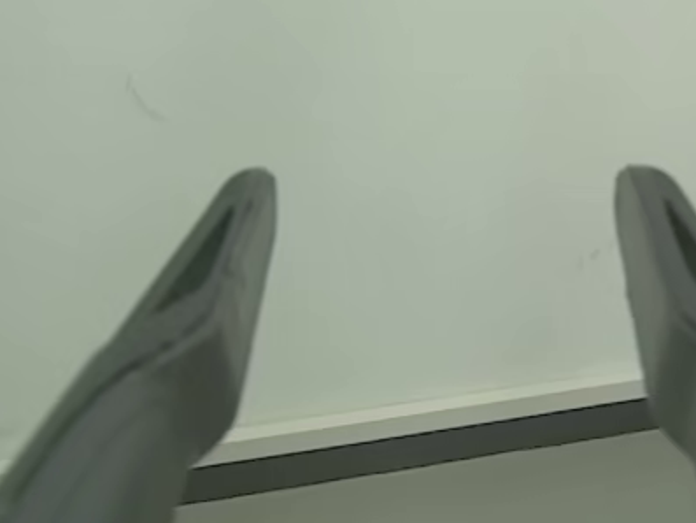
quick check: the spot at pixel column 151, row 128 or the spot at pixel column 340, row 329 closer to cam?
the spot at pixel column 151, row 128
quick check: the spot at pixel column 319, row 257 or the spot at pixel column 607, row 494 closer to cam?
the spot at pixel column 319, row 257
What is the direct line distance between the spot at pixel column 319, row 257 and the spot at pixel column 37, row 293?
about 199 mm
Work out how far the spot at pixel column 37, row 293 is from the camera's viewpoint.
about 634 mm
